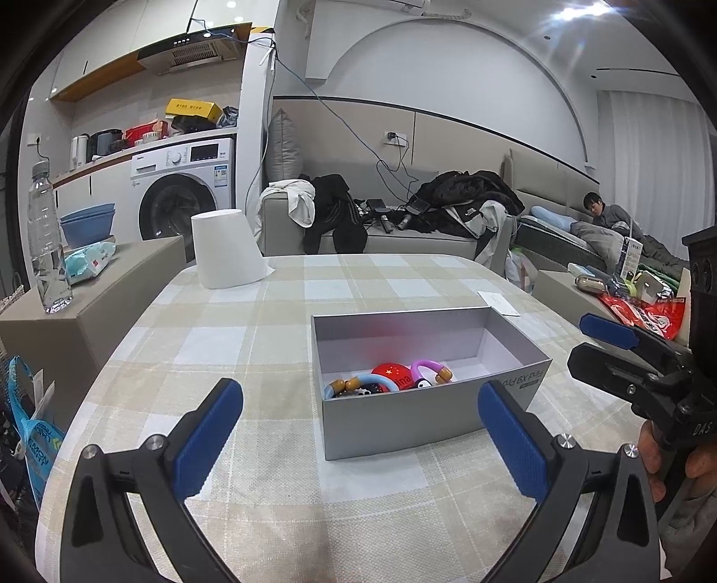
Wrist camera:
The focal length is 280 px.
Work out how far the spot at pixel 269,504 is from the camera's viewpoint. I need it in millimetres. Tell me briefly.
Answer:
133 millimetres.
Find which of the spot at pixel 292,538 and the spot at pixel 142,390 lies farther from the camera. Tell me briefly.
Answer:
The spot at pixel 142,390, it's more distant.
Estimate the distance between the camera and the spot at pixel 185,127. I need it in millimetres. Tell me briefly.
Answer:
Approximately 1050 millimetres.
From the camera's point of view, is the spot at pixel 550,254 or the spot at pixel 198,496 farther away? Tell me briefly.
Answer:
Looks like the spot at pixel 550,254.
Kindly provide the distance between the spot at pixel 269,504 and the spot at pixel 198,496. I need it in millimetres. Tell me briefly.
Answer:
Just about 50 millimetres.
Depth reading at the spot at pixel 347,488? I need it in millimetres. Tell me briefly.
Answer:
Roughly 152 millimetres.
